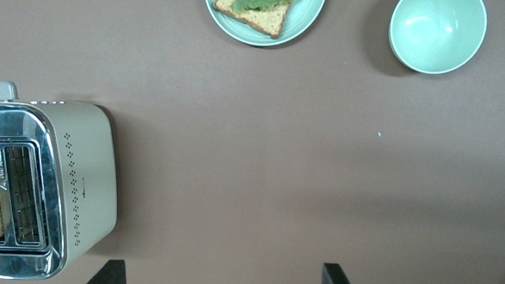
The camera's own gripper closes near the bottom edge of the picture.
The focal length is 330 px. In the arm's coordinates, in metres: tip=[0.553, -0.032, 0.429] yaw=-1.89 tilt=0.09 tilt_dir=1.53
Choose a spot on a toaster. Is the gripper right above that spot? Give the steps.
Toaster: at (50, 149)
Spot straight below the gripper: (261, 162)
Gap right in the picture: about -0.275 m
Gap up in the picture: about 0.043 m
Picture right, in the arm's axes = (cos(yaw), sin(yaw)) = (cos(-1.89), sin(-1.89)) = (-0.314, -0.949)
Picture up, in the arm's axes = (-sin(yaw), cos(yaw)) = (0.949, -0.314)
Move = gap right * picture right + gap up * picture up = -0.275 * (-0.314, -0.949) + 0.043 * (0.949, -0.314) = (0.127, 0.247) m
New position = tip + move = (0.553, -0.032) + (0.127, 0.247) = (0.680, 0.215) m
Distance to move = sqrt(0.127^2 + 0.247^2) = 0.278 m
Lined up (within 0.02 m)? 0.278 >= 0.02, so no
